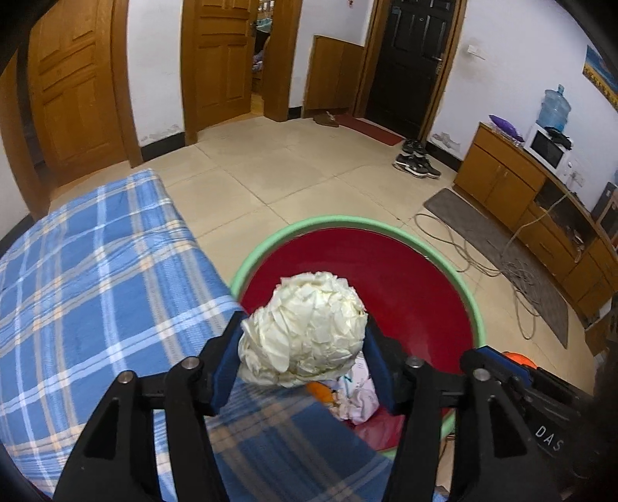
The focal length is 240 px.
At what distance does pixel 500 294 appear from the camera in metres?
0.91

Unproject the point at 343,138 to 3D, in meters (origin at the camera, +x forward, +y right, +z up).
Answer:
(1.811, 0.316, 0.983)

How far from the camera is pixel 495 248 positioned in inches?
44.20

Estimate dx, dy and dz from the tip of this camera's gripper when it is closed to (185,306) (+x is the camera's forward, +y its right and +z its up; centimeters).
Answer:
(2.6, -8.8, -0.2)

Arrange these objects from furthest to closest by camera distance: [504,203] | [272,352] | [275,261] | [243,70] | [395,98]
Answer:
[395,98] > [243,70] > [504,203] > [275,261] > [272,352]

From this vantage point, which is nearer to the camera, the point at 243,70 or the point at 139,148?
the point at 139,148

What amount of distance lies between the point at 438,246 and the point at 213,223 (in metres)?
1.08

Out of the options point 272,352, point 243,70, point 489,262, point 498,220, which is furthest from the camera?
point 243,70

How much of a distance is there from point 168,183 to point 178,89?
0.70 m

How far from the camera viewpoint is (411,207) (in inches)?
49.32

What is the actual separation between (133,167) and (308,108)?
65.66 inches

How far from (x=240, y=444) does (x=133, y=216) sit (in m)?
0.23

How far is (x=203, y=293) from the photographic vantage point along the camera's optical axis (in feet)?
0.54

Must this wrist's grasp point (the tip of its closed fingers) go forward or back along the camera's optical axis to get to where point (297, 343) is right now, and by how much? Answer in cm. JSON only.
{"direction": "back", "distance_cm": 3.9}

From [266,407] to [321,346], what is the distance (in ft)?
0.22

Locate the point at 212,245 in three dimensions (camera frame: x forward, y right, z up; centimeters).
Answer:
(91.7, -38.1, 4.1)

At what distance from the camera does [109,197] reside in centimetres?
21.9

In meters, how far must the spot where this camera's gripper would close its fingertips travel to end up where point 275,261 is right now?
0.12

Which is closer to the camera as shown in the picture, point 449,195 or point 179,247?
point 179,247

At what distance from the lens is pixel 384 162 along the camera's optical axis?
1.60 meters

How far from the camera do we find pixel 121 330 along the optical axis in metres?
0.13

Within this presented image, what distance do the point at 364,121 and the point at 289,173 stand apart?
161.0cm

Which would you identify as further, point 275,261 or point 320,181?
point 320,181

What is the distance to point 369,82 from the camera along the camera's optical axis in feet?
6.83

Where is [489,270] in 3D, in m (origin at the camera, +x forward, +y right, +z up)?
(1.002, 0.990, -0.084)

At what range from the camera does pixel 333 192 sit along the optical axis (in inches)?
49.04

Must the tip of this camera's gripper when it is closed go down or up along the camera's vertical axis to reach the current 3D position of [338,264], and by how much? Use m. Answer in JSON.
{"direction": "up", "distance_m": 0.024}
